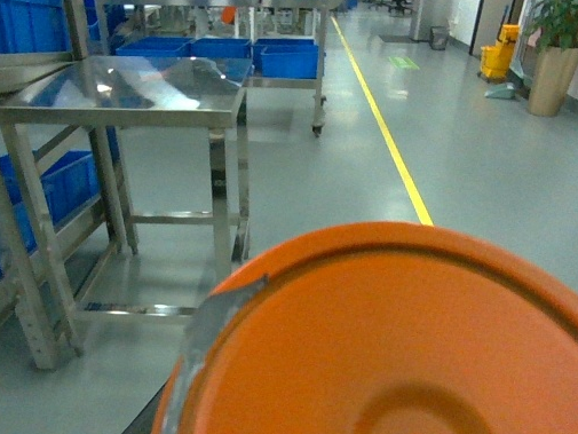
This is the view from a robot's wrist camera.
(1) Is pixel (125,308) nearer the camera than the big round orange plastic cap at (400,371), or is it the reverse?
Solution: the big round orange plastic cap at (400,371)
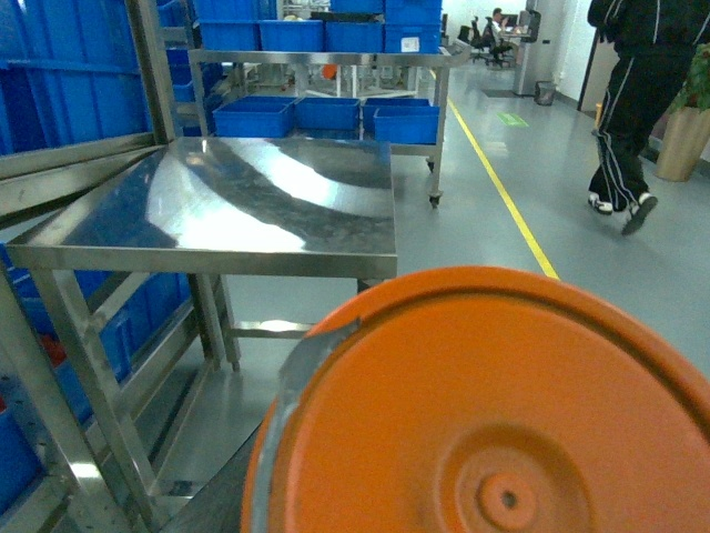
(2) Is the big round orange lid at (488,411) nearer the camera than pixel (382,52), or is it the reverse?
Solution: the big round orange lid at (488,411)
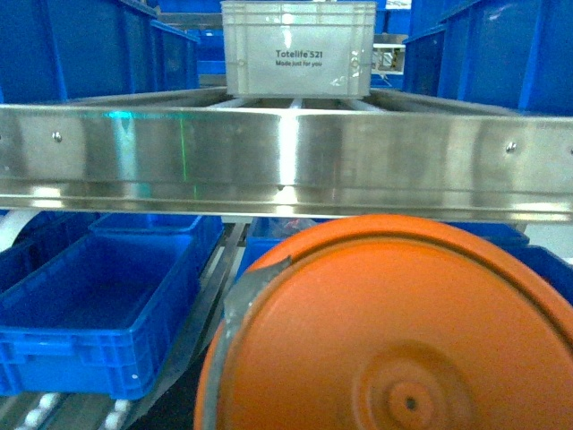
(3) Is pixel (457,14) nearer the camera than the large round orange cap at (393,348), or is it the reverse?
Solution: the large round orange cap at (393,348)
